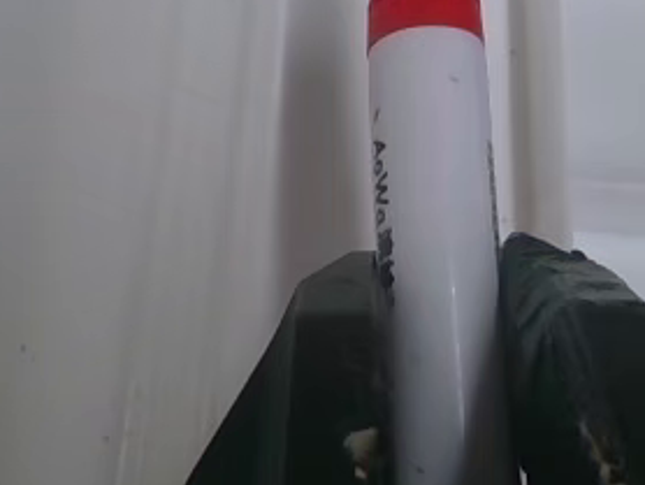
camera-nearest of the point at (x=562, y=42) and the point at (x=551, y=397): point at (x=551, y=397)
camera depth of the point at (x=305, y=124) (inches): 6.0
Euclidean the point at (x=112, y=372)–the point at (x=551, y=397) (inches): 2.9
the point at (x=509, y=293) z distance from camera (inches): 3.4
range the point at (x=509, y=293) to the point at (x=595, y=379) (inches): 0.8
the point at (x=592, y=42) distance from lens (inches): 6.5
